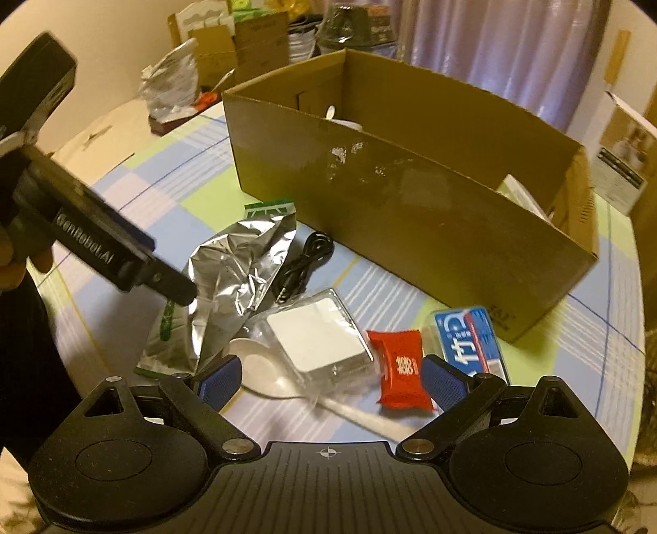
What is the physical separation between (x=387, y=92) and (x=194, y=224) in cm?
29.3

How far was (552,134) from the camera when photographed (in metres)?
0.24

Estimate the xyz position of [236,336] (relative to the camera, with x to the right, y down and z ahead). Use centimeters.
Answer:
(-6.8, 4.3, 21.5)

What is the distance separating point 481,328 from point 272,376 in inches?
6.42

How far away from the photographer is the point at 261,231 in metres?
0.24

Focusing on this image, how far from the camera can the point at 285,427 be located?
19.7 centimetres

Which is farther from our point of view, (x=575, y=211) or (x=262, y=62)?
(x=262, y=62)

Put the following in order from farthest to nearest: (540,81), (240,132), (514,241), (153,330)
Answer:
(540,81) → (240,132) → (153,330) → (514,241)

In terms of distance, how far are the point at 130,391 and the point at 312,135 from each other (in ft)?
0.67

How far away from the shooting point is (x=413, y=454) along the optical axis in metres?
0.05

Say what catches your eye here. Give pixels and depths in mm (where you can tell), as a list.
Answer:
- cable (303,263)
- table (547,356): 224 mm
- flat pack (472,337): 206 mm
- clear case (315,333)
- box (410,214): 209 mm
- small packet (400,370): 201 mm

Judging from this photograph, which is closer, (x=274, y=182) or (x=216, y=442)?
(x=216, y=442)

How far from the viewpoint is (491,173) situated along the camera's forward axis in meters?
0.33

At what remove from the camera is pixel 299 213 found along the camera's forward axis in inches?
11.52

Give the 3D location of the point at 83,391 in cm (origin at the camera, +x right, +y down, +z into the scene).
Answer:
(-22.0, 10.1, 19.2)

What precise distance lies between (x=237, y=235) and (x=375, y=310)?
129 mm

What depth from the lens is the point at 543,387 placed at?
0.222 ft

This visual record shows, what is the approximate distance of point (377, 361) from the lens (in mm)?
215
